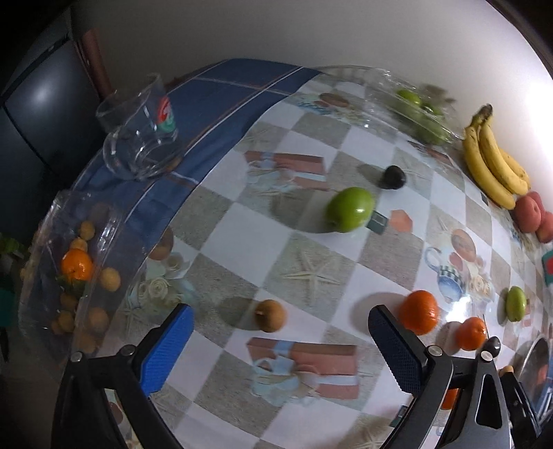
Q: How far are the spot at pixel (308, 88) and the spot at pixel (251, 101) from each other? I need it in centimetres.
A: 11.1 centimetres
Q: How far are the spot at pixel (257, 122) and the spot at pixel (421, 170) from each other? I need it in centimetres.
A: 23.4 centimetres
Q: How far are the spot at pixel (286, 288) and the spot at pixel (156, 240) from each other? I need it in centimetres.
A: 14.0 centimetres
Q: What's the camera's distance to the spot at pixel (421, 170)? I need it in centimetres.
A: 23.4 centimetres
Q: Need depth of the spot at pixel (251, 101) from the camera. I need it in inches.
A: 11.3 inches
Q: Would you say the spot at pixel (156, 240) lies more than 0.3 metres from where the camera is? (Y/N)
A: N
